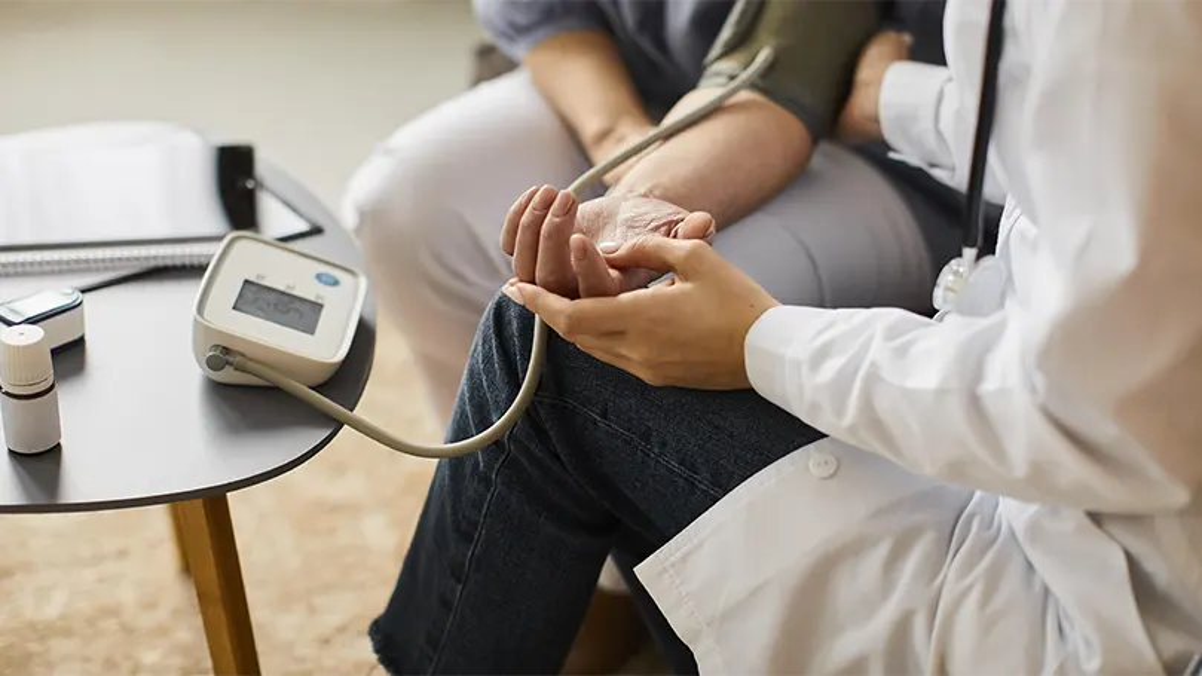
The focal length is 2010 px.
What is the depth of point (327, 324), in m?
1.487
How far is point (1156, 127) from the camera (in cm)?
111.9
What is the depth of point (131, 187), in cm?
169.2
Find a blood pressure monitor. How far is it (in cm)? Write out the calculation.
Location: (277, 309)
Endpoints: (196, 300), (358, 320)
Size in the image = √((358 - 196)² + (320 - 300)²) = 163 px
True size ≈ 12.0 cm
Depth = focal length · true size / size in the image = 2010 · 12.0 / 163 = 148.0 cm
